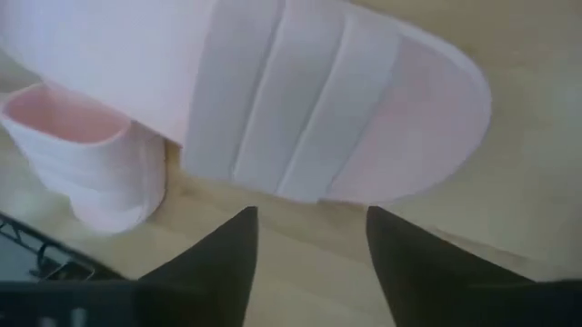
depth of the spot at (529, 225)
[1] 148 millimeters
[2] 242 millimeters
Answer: 1
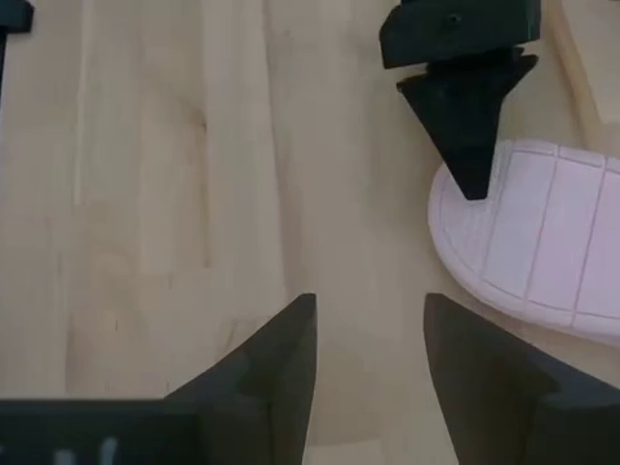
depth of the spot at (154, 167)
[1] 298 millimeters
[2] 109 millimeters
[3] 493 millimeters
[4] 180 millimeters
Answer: 1
